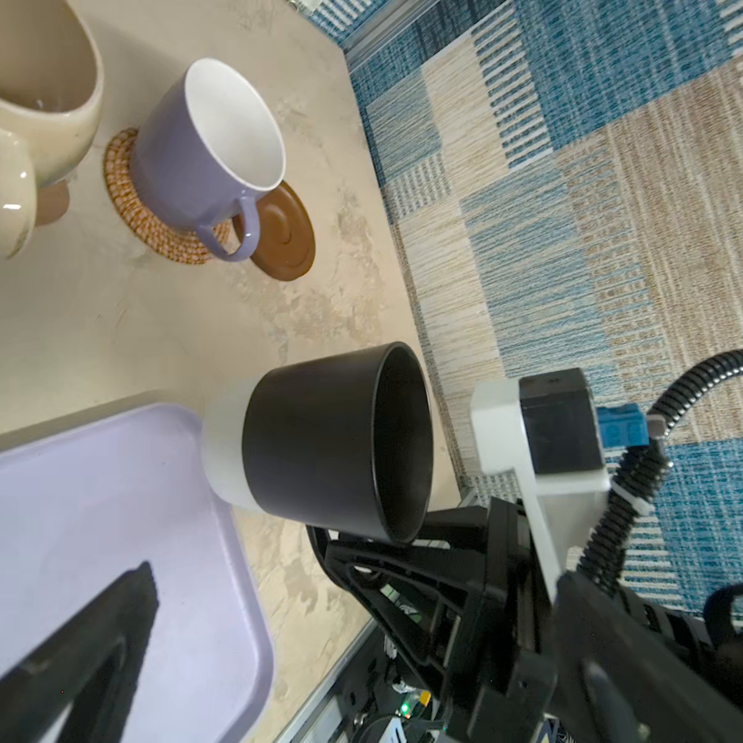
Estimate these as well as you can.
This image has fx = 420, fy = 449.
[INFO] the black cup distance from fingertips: 8.2 cm
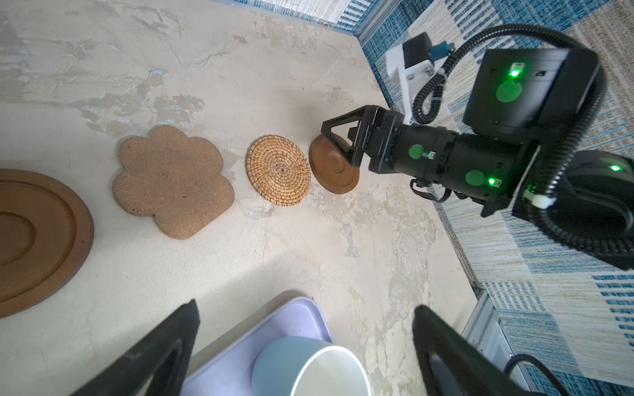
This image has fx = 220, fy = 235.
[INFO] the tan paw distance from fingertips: 22.4 cm
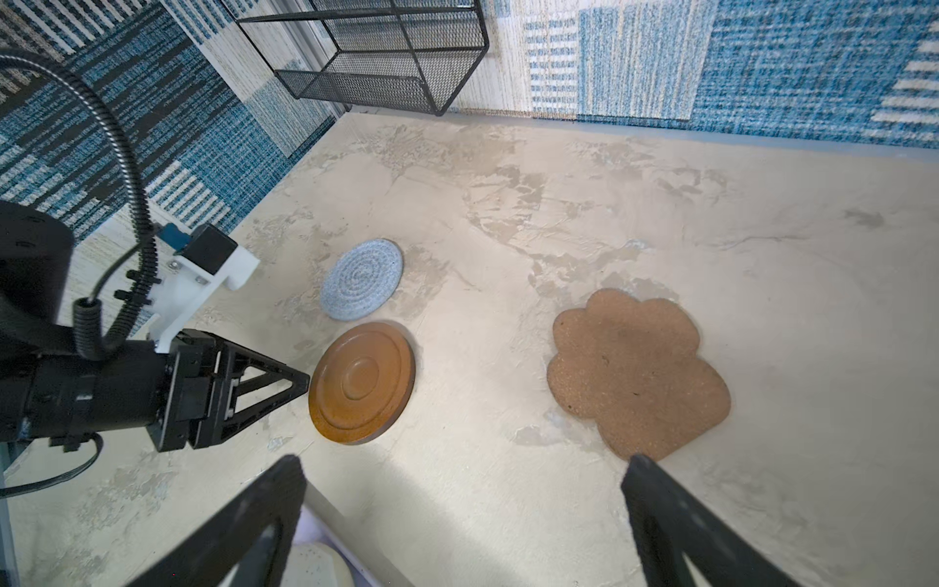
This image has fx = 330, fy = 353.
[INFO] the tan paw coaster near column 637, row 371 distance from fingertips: 20.2 cm
